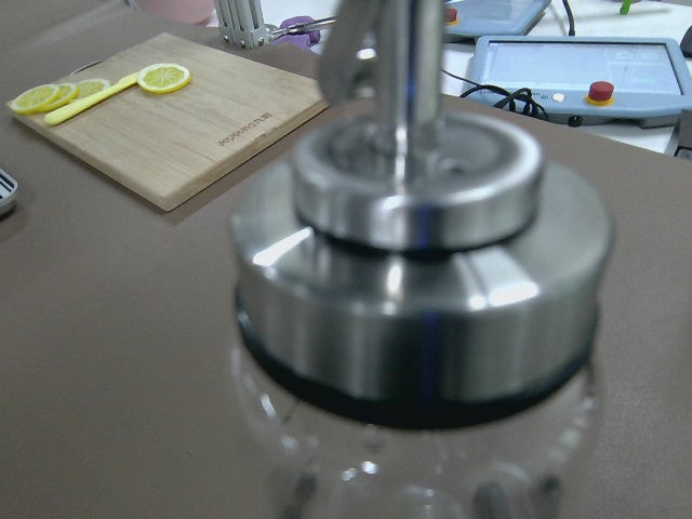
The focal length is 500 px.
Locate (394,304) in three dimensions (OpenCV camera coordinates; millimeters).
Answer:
(21, 21, 229)

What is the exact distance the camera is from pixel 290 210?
0.320 m

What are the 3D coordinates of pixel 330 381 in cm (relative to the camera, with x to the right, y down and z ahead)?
(-0.8, 5.8, 23.5)

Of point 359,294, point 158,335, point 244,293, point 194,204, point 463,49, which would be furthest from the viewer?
point 463,49

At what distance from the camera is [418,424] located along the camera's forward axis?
0.770ft

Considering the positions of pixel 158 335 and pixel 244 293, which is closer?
pixel 244 293

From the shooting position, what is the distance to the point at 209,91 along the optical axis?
1.895 feet

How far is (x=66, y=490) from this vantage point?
0.277 meters

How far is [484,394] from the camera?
253mm

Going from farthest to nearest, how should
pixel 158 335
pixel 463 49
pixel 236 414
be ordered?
pixel 463 49
pixel 158 335
pixel 236 414

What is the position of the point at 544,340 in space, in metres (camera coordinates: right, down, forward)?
(0.112, 0.047, 0.285)

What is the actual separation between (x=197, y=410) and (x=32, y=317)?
16.5cm

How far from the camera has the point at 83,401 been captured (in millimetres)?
317

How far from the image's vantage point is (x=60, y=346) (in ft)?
1.149

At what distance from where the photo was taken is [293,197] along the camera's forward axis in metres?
0.313

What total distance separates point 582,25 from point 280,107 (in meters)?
0.656

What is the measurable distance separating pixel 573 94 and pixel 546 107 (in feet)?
0.179

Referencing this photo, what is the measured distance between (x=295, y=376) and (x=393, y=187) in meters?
0.108

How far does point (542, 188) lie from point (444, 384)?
0.175 meters

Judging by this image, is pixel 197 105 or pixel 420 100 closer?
pixel 420 100

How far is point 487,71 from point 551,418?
2.000 feet

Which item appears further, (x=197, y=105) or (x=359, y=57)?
(x=197, y=105)

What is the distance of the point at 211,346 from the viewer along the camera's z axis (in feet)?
1.113
